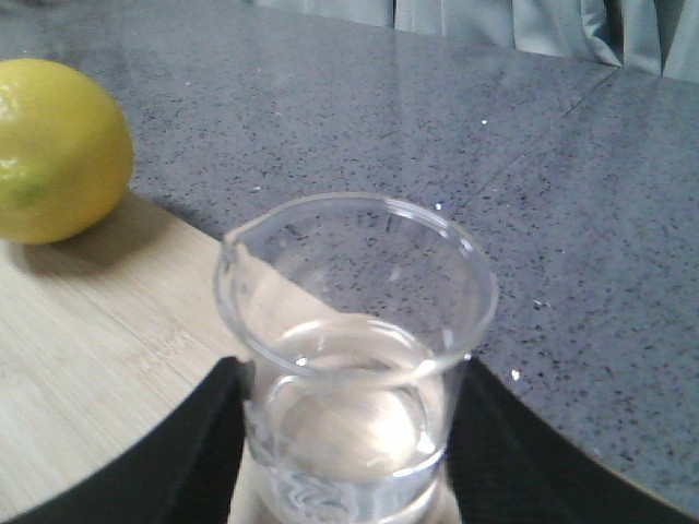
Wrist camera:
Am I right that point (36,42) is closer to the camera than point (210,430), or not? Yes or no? no
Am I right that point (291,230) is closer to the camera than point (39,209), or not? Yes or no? yes
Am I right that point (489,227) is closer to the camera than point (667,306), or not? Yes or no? no
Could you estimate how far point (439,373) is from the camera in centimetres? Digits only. 10.7
